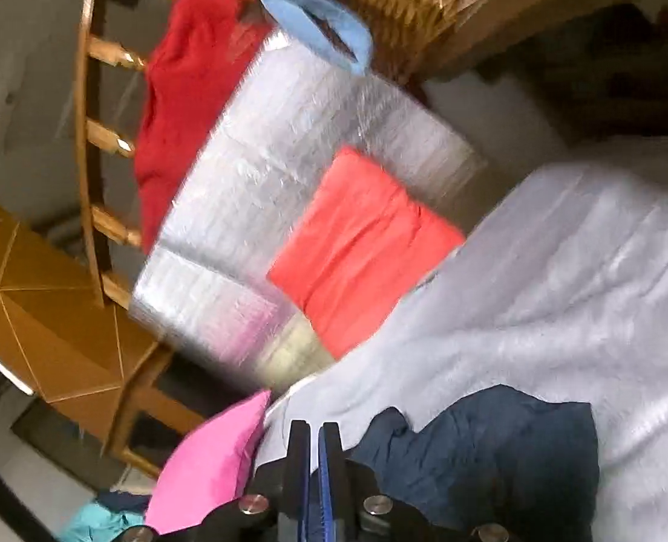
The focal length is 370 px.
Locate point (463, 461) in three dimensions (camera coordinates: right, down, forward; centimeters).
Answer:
(11.4, 15.7, 27.3)

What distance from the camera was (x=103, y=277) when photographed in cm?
109.1

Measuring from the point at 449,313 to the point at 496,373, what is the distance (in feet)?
0.576

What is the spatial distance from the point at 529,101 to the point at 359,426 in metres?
0.859

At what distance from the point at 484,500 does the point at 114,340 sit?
1151 millimetres

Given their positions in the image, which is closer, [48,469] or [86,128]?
[86,128]

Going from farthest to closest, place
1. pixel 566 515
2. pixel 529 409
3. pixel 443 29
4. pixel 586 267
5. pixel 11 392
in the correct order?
pixel 11 392 → pixel 443 29 → pixel 586 267 → pixel 529 409 → pixel 566 515

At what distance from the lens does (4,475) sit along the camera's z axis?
2412mm

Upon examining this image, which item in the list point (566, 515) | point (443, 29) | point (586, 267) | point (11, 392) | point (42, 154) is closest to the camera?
point (566, 515)

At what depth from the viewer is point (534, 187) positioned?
20.90 inches

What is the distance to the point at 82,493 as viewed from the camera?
2.941 metres

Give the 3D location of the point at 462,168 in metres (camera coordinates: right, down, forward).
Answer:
(0.318, -0.261, 0.865)

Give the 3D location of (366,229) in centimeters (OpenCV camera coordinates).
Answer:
(7.1, -8.9, 79.7)

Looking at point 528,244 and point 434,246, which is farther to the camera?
point 434,246

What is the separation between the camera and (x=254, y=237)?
965mm

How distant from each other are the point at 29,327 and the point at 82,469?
365.7cm

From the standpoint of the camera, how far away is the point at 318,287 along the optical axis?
0.873m

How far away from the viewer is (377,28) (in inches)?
17.07

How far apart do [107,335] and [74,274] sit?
1.062 ft

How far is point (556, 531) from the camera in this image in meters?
0.153

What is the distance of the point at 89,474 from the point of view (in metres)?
3.155

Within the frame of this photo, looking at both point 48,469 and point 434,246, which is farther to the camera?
point 48,469

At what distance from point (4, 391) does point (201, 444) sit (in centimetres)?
445.3
